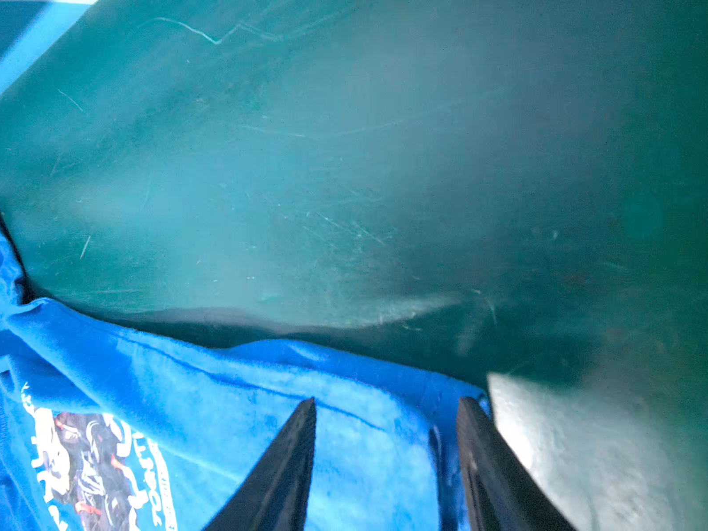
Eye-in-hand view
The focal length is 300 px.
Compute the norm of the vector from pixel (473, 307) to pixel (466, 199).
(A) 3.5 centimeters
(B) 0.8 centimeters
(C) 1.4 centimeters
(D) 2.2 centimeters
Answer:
(A)
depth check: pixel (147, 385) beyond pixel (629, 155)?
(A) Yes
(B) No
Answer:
(A)
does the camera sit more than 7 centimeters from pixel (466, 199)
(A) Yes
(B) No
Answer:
(A)
